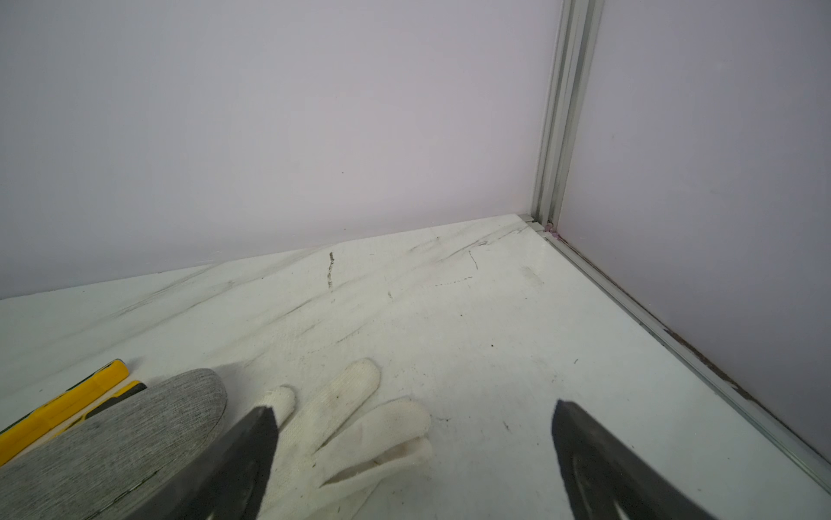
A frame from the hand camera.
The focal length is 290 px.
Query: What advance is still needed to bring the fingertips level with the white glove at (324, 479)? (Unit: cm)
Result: 3.1 centimeters from the fingertips.
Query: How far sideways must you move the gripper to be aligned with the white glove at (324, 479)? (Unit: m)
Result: About 0.047 meters left, I think.
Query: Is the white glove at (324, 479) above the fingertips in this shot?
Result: No.
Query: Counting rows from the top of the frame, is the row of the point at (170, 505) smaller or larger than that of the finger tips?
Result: The row number is larger for the point at (170, 505).
